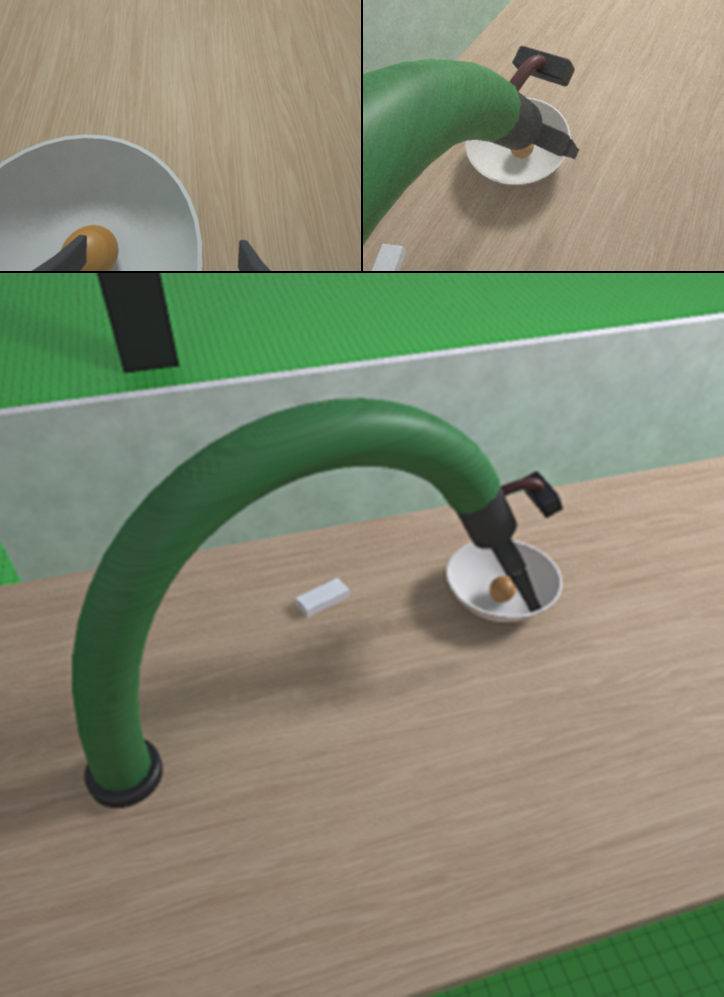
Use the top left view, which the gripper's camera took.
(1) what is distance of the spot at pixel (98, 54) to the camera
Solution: 29.3 centimetres
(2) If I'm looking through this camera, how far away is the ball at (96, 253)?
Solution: 16.1 centimetres
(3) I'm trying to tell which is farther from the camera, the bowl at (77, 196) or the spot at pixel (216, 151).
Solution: the spot at pixel (216, 151)
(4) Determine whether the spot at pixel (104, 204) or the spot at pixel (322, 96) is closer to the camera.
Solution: the spot at pixel (104, 204)
